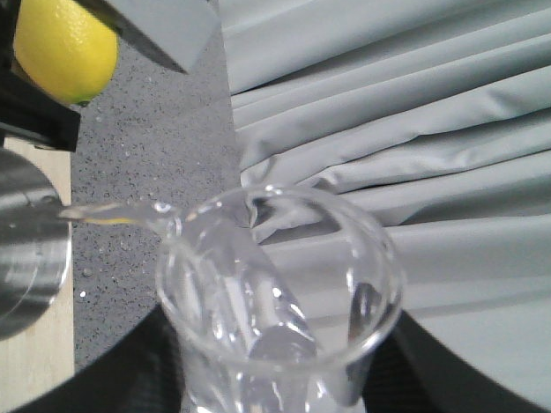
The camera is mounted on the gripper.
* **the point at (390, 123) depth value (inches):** 21
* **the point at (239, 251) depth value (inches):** 5
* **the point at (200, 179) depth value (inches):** 21
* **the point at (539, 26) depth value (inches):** 19
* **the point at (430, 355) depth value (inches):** 3
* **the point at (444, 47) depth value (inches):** 21
